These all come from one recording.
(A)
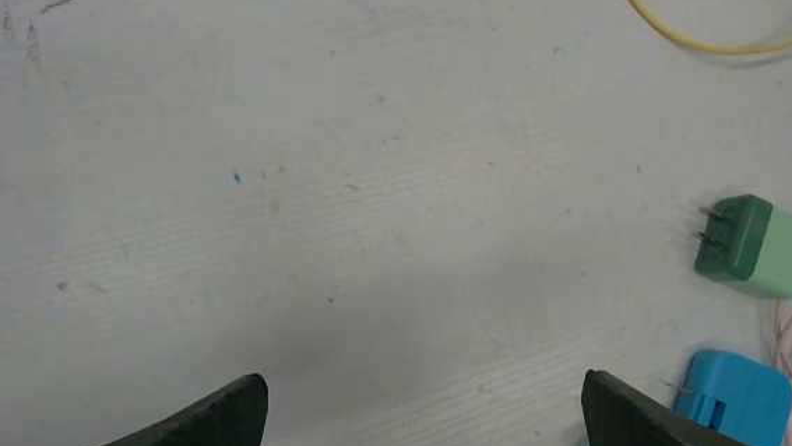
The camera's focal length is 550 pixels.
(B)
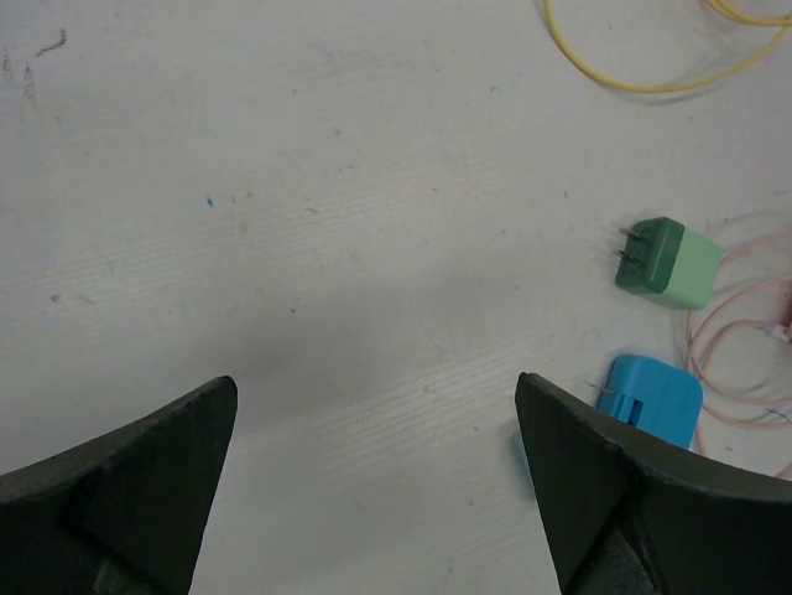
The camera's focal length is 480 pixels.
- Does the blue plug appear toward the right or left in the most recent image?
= right
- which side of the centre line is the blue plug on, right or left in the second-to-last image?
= right
